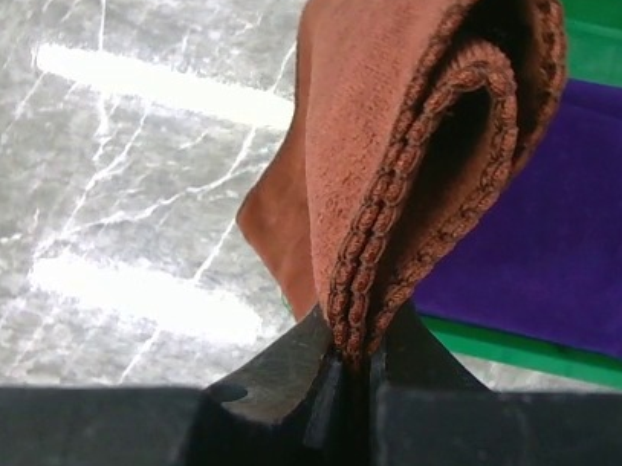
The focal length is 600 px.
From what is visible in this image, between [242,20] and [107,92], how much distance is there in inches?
4.54

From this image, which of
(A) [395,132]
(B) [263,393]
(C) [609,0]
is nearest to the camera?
(B) [263,393]

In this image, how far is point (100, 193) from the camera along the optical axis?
47.6 cm

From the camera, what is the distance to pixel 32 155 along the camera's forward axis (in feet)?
1.59

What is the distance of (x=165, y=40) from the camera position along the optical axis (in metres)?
0.45

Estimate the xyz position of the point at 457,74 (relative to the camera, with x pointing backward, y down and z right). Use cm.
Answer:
(-9.2, -2.5, 2.3)

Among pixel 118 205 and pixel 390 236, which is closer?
pixel 390 236

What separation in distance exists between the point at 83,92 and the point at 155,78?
2.25 inches

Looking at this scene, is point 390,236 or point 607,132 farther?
point 607,132

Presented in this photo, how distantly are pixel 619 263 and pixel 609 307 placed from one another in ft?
0.10

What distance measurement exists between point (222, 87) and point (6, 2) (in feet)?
0.58

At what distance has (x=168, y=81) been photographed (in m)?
0.46

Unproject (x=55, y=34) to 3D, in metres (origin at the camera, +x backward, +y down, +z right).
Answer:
(-0.469, -0.149, -0.190)

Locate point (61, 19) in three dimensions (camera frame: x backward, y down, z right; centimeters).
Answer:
(-46.6, -16.0, -18.5)

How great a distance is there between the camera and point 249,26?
0.44m

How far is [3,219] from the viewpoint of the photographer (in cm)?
49.4

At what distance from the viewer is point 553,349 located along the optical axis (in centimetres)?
36.9

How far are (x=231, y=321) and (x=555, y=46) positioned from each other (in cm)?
39.9

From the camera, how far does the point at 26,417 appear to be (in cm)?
3.6

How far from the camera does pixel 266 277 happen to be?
45.7cm

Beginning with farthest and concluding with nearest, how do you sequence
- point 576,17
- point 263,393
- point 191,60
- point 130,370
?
point 130,370, point 191,60, point 576,17, point 263,393

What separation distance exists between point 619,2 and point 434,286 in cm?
20.9
